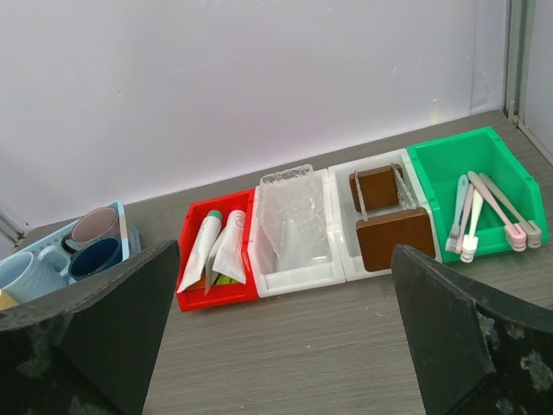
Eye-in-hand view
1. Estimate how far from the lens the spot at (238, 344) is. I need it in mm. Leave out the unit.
497
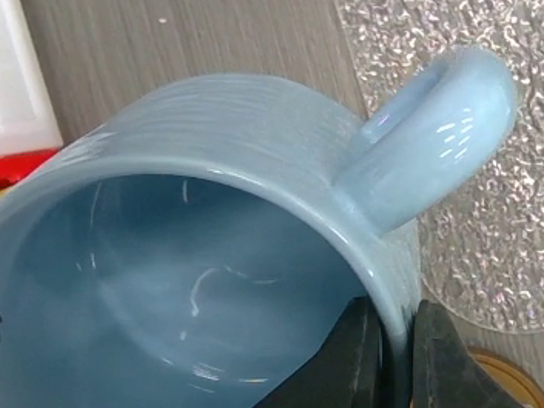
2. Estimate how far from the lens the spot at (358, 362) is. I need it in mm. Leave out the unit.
102
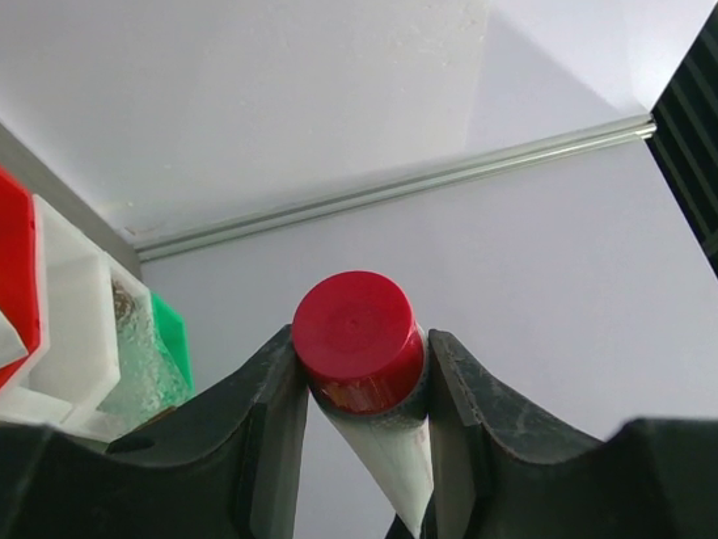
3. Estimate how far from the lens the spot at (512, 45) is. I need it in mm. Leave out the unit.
776
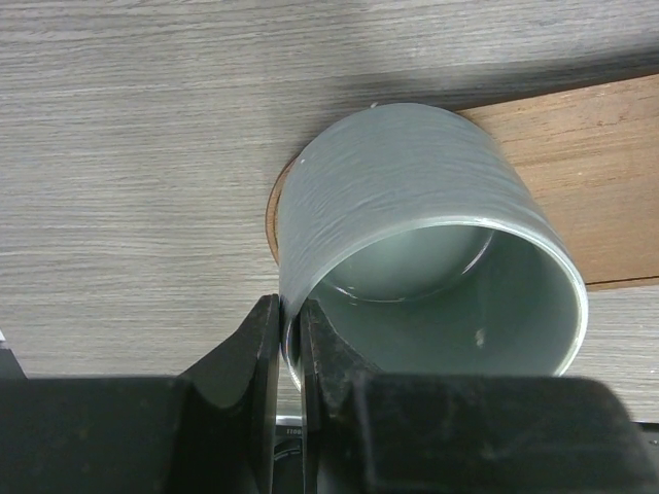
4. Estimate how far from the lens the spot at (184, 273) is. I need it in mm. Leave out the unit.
269
